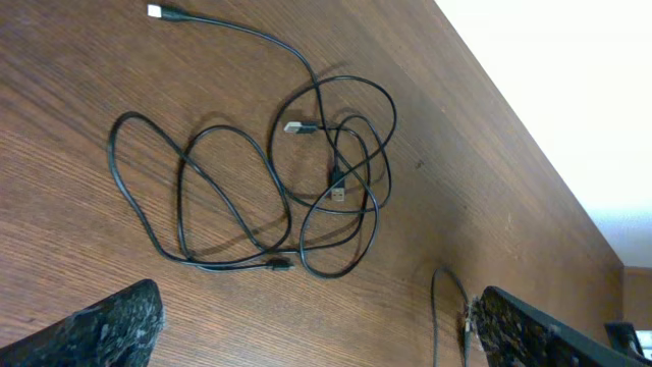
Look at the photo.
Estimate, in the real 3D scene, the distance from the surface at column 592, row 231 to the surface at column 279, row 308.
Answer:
Straight line: 35.1 inches.
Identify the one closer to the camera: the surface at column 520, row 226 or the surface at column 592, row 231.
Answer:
That would be the surface at column 520, row 226.
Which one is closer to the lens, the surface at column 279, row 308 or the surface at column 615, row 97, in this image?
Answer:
The surface at column 279, row 308 is the nearer one.
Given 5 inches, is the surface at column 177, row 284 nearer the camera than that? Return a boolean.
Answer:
false
